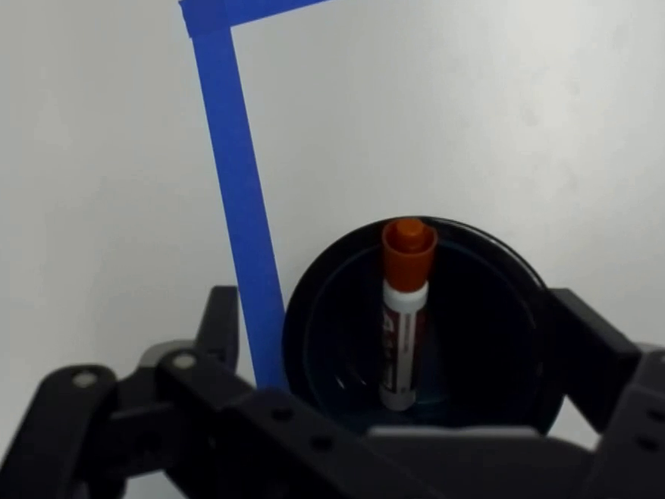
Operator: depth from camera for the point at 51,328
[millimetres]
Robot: ~330 millimeters
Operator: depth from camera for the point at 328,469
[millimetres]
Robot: ~79 millimeters
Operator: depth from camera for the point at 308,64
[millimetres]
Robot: ~314 millimeters
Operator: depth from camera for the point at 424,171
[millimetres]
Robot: ~306 millimeters
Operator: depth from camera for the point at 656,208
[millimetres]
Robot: ~293 millimeters
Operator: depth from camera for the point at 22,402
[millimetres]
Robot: ~331 millimeters
